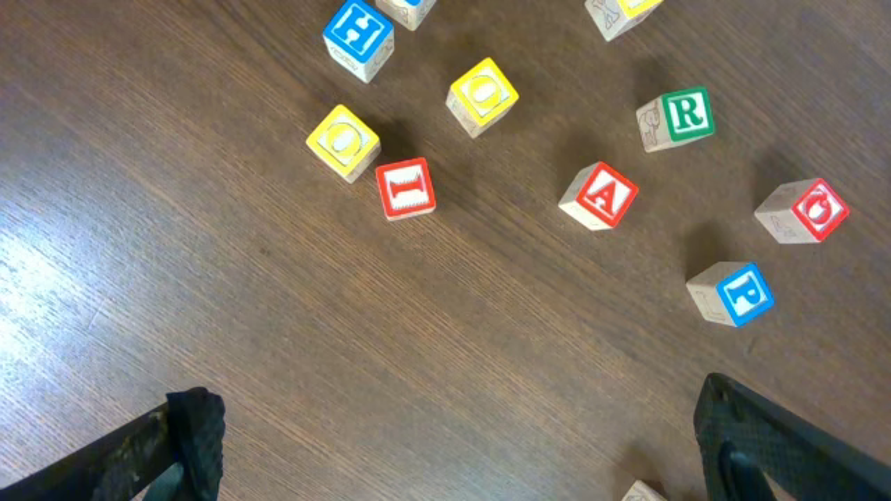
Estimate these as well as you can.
### How far does the cube at (802, 210) sit from the gripper fingertips (metres)? Round it.
0.30

